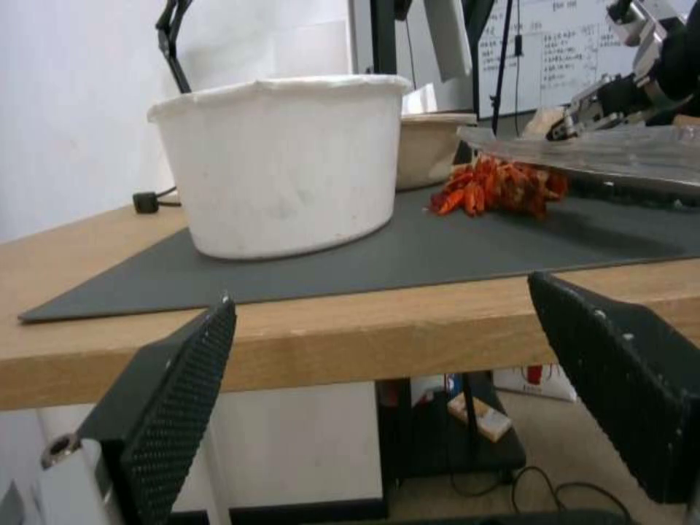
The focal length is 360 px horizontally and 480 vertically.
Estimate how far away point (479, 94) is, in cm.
244.6
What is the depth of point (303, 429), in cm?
97.5
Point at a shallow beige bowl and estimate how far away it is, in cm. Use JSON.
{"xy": [429, 143], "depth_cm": 45.2}
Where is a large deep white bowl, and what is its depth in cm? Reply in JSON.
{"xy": [283, 165], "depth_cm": 24.4}
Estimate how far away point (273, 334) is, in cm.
16.0
